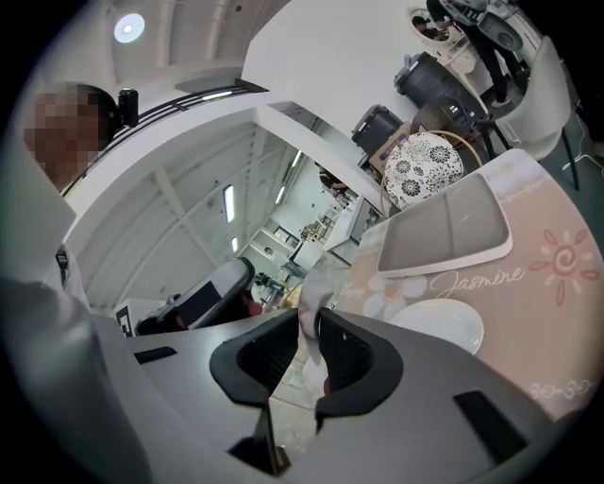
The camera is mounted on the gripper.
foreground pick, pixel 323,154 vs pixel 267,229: Pixel 323,154.
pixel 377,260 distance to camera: 43 centimeters.
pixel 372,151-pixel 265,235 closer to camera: Pixel 372,151.
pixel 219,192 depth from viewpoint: 244 centimeters.
